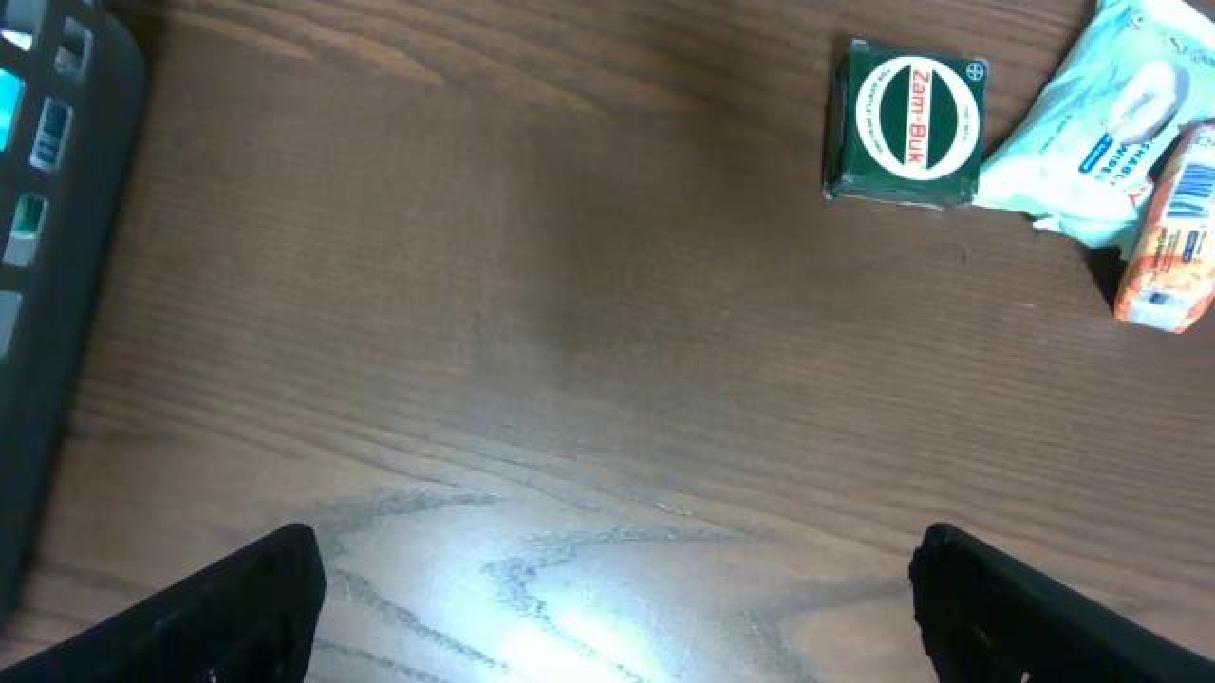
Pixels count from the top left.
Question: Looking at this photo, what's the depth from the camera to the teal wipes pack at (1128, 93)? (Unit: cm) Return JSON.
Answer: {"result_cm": 26.2}

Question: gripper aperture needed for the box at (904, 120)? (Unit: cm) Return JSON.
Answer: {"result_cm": 6.3}

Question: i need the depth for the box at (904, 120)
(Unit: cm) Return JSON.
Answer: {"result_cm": 26.2}

